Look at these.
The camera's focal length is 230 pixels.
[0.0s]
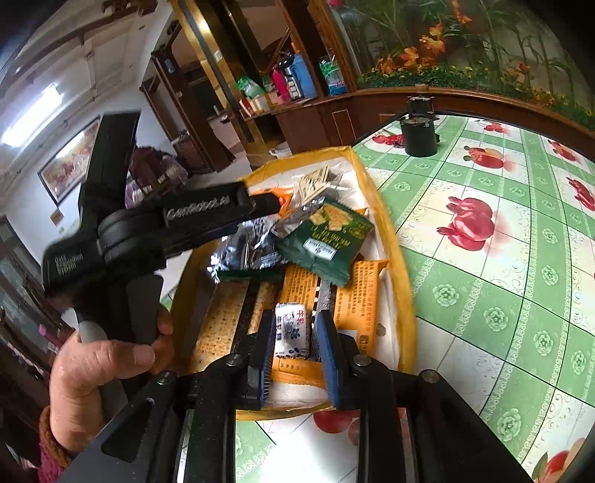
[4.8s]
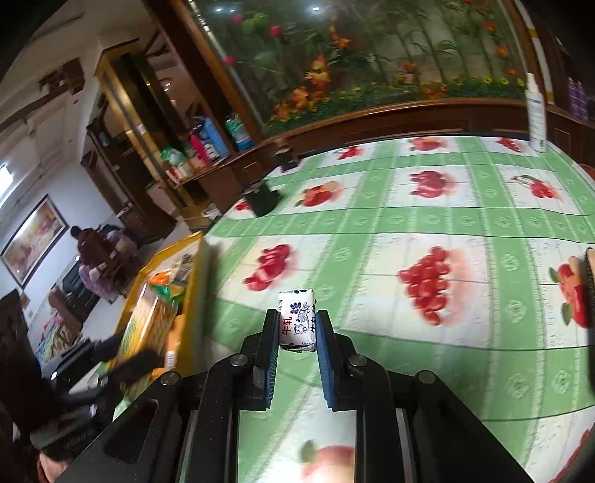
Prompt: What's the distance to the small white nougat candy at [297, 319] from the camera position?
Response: 4.6 inches

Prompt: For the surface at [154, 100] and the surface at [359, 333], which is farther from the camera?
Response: the surface at [154, 100]

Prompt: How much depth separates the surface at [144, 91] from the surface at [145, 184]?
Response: 70.0 inches

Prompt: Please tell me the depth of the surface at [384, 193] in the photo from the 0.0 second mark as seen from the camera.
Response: 10.2 inches

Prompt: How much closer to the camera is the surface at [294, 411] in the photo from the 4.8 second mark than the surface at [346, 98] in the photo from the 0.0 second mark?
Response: 37.4 inches

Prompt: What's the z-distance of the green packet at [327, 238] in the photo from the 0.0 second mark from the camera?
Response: 6.2 inches

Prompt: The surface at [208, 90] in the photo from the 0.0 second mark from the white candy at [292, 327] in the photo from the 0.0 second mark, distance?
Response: 179.4 inches

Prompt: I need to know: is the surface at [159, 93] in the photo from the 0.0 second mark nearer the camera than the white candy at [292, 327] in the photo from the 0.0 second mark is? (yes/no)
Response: no

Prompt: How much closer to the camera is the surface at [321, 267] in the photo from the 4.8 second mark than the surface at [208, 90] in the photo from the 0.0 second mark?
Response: 112.5 inches

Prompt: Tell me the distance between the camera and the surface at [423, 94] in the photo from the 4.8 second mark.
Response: 30.7 inches

